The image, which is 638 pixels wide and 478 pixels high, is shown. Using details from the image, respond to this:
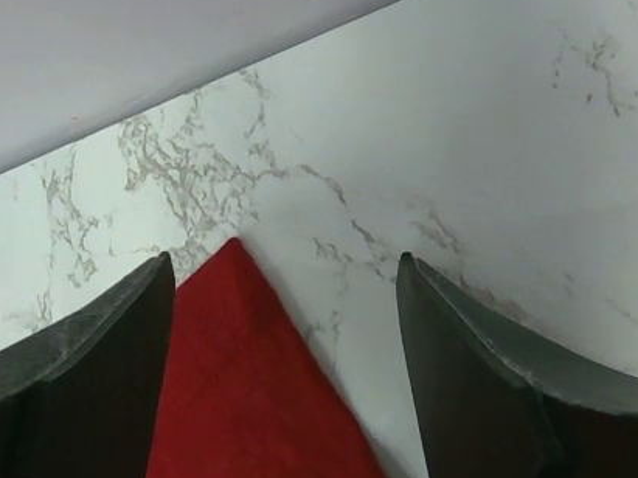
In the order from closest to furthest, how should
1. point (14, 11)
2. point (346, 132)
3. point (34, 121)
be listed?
point (14, 11) → point (346, 132) → point (34, 121)

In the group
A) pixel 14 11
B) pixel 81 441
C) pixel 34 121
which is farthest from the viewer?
pixel 34 121

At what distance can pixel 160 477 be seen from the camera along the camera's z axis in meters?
0.18

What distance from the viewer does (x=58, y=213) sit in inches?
8.07

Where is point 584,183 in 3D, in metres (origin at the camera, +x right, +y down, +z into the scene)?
(0.061, -0.013, 0.142)

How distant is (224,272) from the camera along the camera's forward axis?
0.18 m

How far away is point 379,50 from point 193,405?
113mm

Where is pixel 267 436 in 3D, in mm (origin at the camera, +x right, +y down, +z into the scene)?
(-14, 53, 167)

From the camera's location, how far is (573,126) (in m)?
0.14

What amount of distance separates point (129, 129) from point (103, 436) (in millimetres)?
123

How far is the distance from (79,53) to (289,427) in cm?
11.4

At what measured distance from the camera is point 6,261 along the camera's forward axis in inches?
8.40

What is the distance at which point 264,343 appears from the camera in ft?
0.56

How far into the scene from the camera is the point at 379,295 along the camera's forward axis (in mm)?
160

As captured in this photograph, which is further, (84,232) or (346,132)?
(84,232)

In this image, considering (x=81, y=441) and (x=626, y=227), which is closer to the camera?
(x=81, y=441)

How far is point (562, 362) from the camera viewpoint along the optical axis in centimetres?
8.7

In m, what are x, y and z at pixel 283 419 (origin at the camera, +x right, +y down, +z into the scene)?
(-0.010, 0.048, 0.166)

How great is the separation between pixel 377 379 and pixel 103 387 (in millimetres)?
82

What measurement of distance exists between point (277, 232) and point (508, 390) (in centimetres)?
10.3

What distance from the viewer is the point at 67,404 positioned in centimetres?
8.0

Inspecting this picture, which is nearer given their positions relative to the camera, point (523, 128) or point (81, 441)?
point (81, 441)
